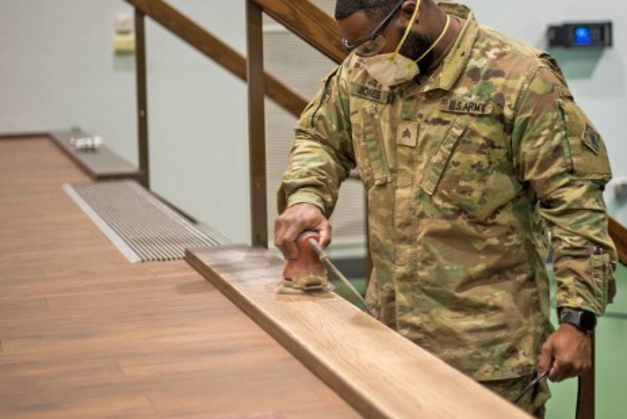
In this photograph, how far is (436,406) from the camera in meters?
1.61

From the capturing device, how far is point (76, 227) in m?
3.52

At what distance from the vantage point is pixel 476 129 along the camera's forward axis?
2.39m

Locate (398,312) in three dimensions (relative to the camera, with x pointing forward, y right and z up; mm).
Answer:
(2527, 191, -230)

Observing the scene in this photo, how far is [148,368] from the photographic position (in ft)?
6.45

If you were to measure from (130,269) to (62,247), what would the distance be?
0.41 metres

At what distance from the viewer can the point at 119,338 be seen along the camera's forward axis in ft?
7.15

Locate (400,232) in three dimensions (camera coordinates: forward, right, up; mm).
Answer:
(2517, 193, -51)

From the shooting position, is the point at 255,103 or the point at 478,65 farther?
the point at 255,103

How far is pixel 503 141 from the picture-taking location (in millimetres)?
2399

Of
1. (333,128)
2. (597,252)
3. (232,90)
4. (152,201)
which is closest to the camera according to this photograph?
(597,252)

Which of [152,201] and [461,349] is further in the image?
[152,201]

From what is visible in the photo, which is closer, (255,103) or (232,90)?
(255,103)

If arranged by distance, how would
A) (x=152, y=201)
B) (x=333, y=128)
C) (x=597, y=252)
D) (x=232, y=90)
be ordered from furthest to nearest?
(x=232, y=90) → (x=152, y=201) → (x=333, y=128) → (x=597, y=252)

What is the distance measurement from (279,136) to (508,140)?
4528 mm

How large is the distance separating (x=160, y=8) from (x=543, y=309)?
2736mm

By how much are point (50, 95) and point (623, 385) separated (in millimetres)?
3574

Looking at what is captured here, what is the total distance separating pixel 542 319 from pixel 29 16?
4.55 m

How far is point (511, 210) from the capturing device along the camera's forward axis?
244 centimetres

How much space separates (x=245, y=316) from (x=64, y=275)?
67cm

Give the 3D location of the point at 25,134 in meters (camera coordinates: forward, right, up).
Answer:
(6.36, -1.62, 0.42)

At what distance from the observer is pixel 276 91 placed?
4243mm

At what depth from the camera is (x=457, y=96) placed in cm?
240
